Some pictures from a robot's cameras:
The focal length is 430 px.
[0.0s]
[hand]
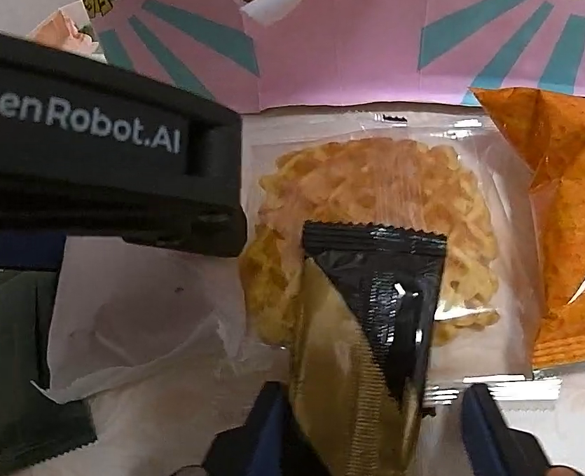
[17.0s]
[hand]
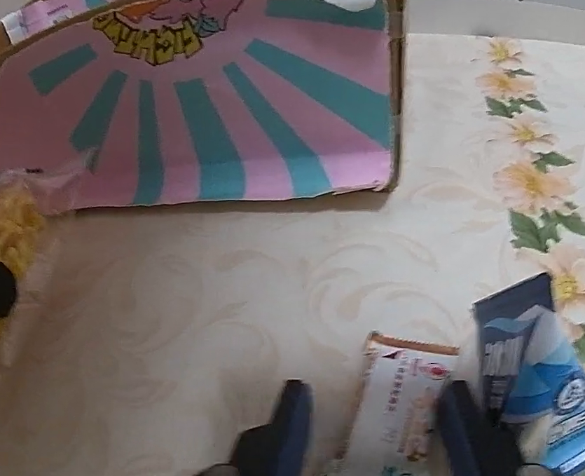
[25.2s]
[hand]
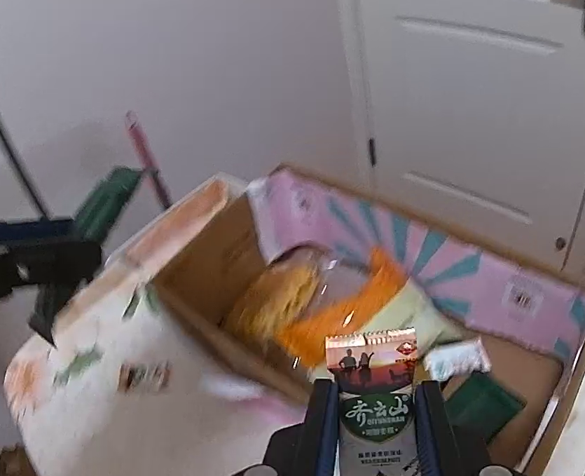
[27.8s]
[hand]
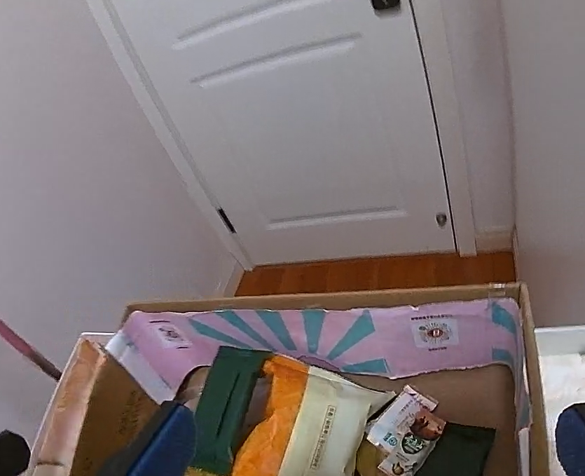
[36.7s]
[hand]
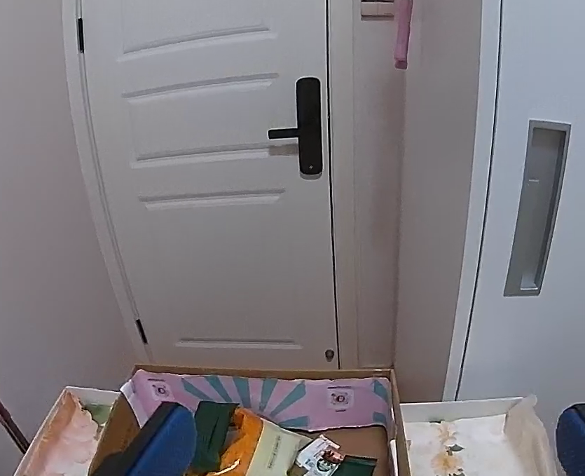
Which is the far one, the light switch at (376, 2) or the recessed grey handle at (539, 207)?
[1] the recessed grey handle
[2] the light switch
2
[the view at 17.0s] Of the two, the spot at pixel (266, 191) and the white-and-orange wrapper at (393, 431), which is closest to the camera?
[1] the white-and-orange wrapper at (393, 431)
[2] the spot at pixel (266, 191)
1
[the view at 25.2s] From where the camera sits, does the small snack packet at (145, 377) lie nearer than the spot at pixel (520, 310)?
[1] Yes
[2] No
2
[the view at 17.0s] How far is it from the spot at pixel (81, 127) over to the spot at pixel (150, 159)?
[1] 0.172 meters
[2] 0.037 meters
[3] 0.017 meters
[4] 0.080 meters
2
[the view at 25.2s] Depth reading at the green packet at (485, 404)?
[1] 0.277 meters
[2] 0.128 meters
1
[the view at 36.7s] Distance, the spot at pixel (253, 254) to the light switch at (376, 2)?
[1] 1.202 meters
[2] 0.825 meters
2
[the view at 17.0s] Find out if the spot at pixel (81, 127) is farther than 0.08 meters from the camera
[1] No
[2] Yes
2
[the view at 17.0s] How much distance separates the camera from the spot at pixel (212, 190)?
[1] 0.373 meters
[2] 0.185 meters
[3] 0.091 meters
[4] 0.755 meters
2
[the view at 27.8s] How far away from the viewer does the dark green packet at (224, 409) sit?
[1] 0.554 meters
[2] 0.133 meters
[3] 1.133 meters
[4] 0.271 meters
4
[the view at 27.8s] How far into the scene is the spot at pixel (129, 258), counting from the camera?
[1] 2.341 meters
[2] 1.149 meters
2
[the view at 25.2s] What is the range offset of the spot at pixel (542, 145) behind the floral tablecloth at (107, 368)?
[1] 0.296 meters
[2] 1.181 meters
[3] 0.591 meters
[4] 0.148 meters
3
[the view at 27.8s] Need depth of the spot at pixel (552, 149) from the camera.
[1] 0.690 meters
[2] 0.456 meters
2
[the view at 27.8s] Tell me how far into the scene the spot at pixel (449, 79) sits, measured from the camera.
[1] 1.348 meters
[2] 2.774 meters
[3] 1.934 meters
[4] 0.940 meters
4
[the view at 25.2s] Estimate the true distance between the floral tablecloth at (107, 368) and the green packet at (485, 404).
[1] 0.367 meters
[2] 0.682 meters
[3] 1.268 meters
1
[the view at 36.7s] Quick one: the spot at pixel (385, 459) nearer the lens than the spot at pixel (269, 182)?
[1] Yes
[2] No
1
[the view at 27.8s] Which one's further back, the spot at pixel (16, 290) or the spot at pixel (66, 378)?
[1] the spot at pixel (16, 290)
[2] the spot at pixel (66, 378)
1
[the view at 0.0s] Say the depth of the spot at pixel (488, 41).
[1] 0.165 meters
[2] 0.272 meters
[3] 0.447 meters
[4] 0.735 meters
1
